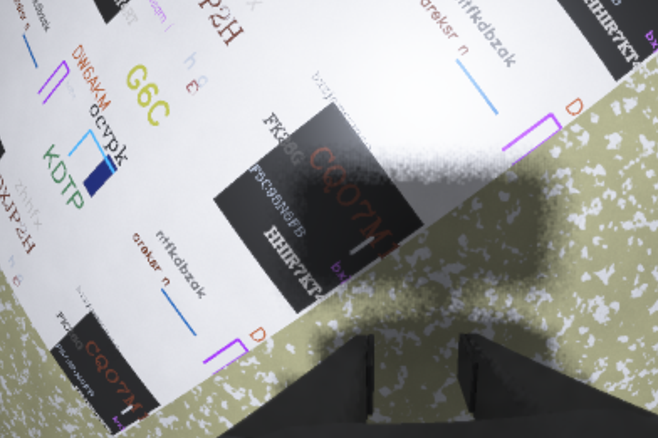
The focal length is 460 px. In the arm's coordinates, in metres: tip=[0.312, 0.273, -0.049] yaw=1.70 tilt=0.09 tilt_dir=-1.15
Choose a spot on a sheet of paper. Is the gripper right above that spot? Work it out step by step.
Sheet of paper: pixel (284, 59)
Going straight down, the gripper lands at: (416, 347)
Gap right in the image ≈ -0.042 m
Gap up in the image ≈ 0.091 m
Image right, in the arm's axes = (cos(yaw), sin(yaw)) = (cos(1.70), sin(1.70)) = (-0.129, 0.992)
Image up, in the arm's axes = (-sin(yaw), cos(yaw)) = (-0.992, -0.129)
Move = gap right · image right + gap up · image up = -0.042 · (-0.129, 0.992) + 0.091 · (-0.992, -0.129) = (-0.085, -0.053) m
Target = tip + move = (0.312, 0.273) + (-0.085, -0.053) = (0.227, 0.220) m
Length of the move = √((-0.085)² + (-0.053)²) = 0.100 m
Lined up (within 0.02 m)? 0.100 ≥ 0.02, so no
